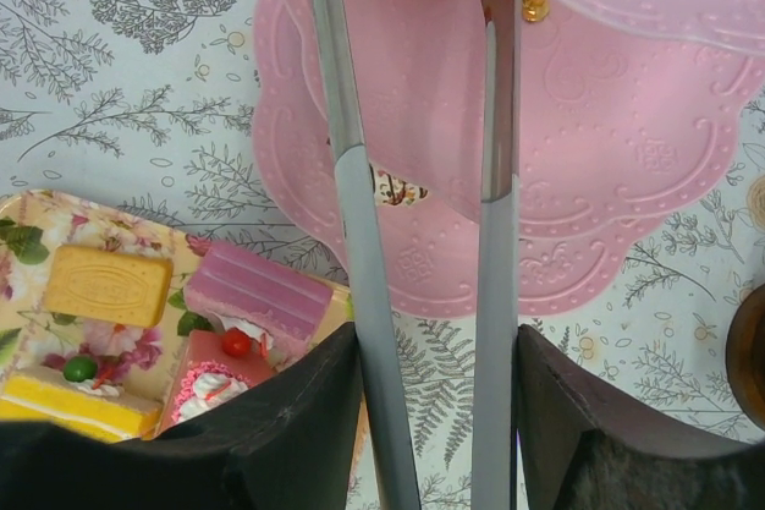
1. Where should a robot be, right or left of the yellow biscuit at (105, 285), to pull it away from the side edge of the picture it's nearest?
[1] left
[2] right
2
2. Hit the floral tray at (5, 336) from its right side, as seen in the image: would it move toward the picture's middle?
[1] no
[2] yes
1
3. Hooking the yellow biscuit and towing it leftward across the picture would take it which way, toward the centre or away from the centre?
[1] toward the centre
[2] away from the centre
2
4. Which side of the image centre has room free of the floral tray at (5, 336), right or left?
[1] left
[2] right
2
